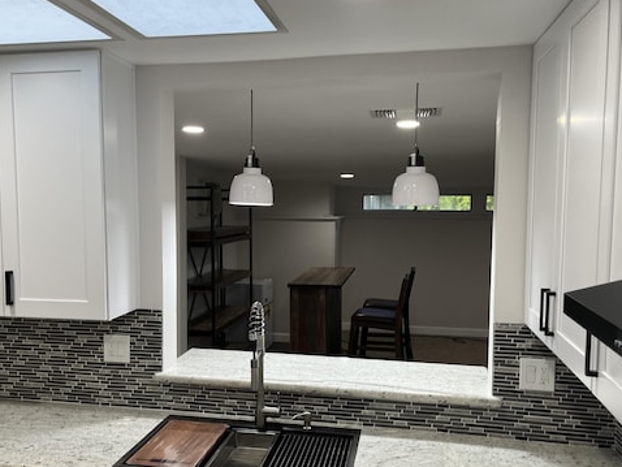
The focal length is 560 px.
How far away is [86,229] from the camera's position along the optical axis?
202cm

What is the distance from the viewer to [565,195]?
1557 mm

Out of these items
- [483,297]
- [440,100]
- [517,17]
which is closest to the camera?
[517,17]

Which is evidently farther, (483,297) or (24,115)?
(483,297)

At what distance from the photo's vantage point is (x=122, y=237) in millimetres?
2162

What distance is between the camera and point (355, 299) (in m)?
8.89

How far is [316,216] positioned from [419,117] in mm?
5121

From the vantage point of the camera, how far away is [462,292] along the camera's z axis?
8.62m

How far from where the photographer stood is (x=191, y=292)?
5574mm

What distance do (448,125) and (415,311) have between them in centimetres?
590

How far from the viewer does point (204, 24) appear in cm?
173

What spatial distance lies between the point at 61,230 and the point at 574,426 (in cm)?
202

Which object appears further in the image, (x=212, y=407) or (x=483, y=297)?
(x=483, y=297)

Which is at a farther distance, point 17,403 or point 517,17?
point 17,403

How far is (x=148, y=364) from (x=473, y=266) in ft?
22.9

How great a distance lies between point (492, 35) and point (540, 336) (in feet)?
3.24

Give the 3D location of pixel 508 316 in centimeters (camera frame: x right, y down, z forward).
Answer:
(73, 31, 215)

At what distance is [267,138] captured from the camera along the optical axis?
12.2ft

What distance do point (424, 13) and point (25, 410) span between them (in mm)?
2170

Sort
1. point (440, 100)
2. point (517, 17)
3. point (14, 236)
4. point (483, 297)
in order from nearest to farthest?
point (517, 17)
point (14, 236)
point (440, 100)
point (483, 297)

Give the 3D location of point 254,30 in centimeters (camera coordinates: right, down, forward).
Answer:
(-18, -65, 180)

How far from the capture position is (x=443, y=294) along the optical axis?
8.68 meters

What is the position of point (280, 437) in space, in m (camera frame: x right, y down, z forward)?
(-0.12, 0.78, 2.12)
